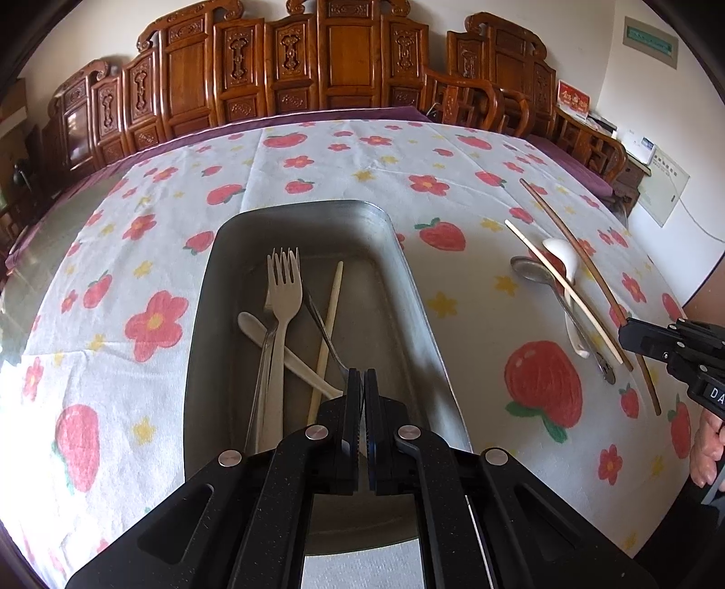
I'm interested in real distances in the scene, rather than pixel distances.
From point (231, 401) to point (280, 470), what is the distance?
113mm

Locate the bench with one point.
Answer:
(350, 60)

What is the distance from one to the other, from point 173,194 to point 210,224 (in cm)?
13.9

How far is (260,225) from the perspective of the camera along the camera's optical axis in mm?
195

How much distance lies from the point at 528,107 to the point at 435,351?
2.965 ft

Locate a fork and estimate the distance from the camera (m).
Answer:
(283, 290), 0.195 m

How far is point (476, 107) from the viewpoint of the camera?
666 mm

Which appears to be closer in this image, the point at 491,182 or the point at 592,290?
the point at 592,290

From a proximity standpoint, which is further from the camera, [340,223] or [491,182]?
[491,182]

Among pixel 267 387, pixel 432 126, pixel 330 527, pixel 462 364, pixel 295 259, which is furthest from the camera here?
pixel 432 126

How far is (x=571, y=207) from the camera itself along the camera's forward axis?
14.04 inches

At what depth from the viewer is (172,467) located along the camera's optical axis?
12.6 centimetres

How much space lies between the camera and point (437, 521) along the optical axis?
0.148ft

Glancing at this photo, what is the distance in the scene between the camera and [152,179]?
357 mm

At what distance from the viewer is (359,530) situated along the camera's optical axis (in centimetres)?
11.7

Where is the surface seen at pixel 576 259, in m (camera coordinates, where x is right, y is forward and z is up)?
(0.232, 0.233, 0.053)

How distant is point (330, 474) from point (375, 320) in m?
0.14

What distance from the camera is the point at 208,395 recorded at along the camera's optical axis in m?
0.13

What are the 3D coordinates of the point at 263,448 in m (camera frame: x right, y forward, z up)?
(-0.055, 0.136, -0.079)
